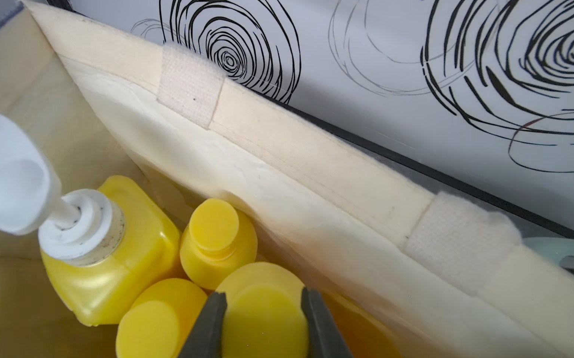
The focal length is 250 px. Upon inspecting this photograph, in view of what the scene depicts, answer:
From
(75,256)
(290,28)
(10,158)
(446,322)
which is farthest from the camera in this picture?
(290,28)

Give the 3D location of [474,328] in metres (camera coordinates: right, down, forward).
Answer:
(0.093, 0.070, 0.141)

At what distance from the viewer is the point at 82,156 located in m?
0.18

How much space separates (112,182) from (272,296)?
149 mm

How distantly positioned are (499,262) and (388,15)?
32.9cm

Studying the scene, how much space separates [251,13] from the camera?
40.8 centimetres

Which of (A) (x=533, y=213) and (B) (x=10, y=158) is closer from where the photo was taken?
(B) (x=10, y=158)

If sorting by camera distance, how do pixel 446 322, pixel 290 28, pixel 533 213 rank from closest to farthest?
pixel 446 322 < pixel 290 28 < pixel 533 213

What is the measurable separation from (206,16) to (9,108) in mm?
407

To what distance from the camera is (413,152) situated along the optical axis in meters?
0.50

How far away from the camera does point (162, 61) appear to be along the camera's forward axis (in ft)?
0.44

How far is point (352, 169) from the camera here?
13.5cm

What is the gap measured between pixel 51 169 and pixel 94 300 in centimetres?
8.1

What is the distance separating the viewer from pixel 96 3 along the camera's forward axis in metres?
0.50

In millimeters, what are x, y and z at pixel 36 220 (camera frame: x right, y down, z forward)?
(-89, 14, 81)

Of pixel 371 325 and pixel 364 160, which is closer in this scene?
pixel 364 160

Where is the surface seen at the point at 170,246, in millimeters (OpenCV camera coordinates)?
(-76, 40, 157)

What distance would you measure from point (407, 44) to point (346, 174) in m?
0.32

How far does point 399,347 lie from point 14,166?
0.24 metres

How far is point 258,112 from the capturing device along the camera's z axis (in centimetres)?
13.7

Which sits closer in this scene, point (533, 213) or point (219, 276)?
point (219, 276)

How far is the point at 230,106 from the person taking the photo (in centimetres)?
13.8

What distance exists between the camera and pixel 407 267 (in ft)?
0.46
